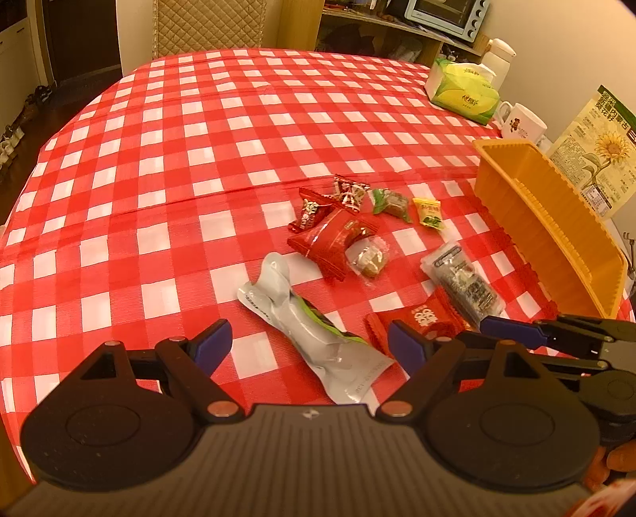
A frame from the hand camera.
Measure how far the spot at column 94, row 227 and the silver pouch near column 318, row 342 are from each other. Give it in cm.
21.8
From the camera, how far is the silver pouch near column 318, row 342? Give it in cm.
18.0
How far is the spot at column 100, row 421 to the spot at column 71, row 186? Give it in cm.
30.7
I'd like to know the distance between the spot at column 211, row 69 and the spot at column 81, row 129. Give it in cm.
24.9
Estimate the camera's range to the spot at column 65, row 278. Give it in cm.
18.3
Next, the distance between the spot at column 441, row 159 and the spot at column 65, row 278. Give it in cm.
45.5
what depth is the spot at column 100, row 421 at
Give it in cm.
4.6
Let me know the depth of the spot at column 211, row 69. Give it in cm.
42.9
